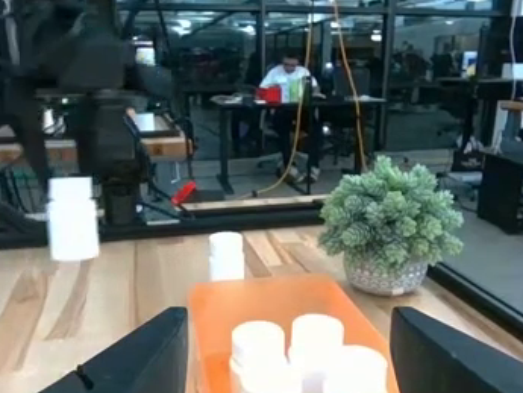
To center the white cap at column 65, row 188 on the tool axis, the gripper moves 6.6 inches to the left and 1.6 inches down.
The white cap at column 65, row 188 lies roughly 13.9 inches from the fingertips.
